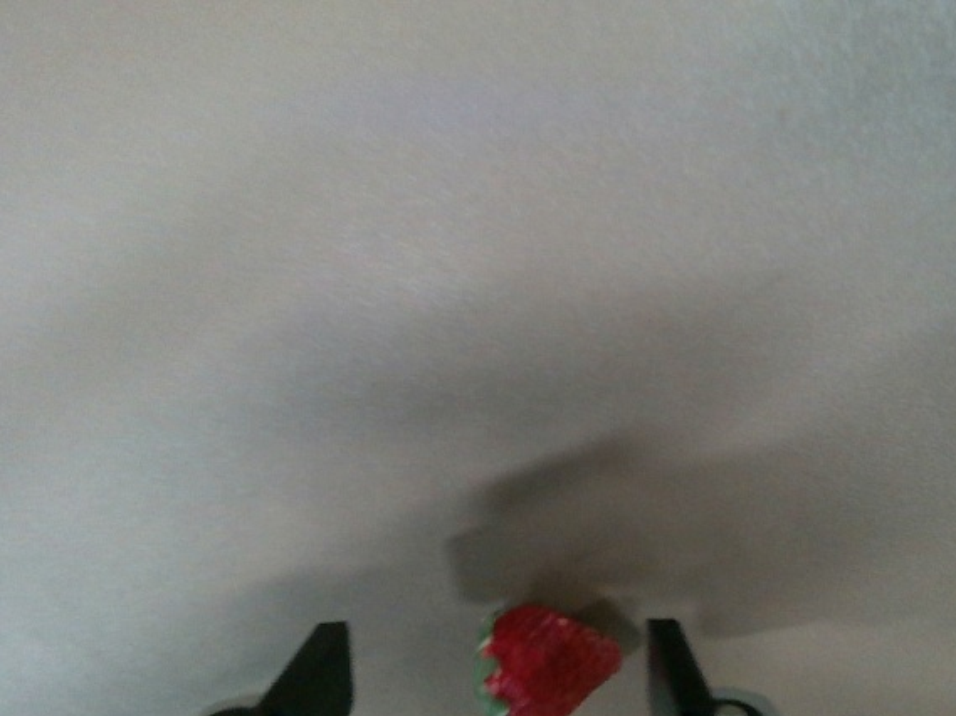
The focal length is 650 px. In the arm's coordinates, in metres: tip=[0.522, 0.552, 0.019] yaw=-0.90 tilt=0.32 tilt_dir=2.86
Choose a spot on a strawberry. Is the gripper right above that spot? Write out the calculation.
Strawberry: at (548, 666)
Going straight down, the gripper lands at: (500, 638)
Gap right in the image ≈ 0.013 m
Gap up in the image ≈ -0.005 m
Image right, in the arm's axes = (cos(yaw), sin(yaw)) = (cos(-0.90), sin(-0.90)) = (0.622, -0.783)
Image up, in the arm's axes = (-sin(yaw), cos(yaw)) = (0.783, 0.622)
Move = gap right · image right + gap up · image up = 0.013 · (0.622, -0.783) + (-0.005) · (0.783, 0.622) = (0.004, -0.013) m
Target = tip + move = (0.522, 0.552) + (0.004, -0.013) = (0.526, 0.539) m
Length of the move = √(0.004² + (-0.013)²) = 0.014 m
Lined up (within 0.02 m)? 0.014 < 0.02, so yes
